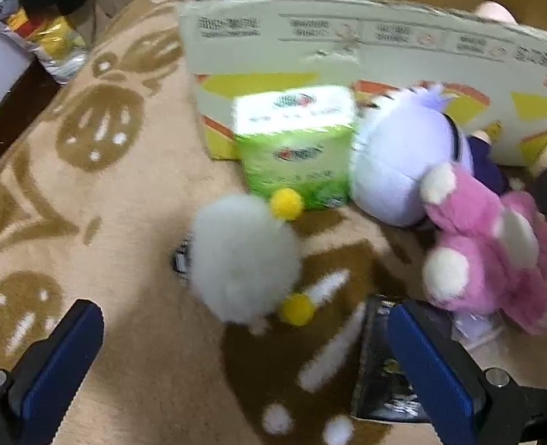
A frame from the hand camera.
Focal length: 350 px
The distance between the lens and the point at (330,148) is 15.0 centimeters.
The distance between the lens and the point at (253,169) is 16.3 centimeters.
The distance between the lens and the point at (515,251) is 13.2 centimeters.
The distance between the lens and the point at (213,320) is 18.4 centimeters.
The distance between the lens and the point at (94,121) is 26.9 centimeters.
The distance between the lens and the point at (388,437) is 15.5 centimeters.
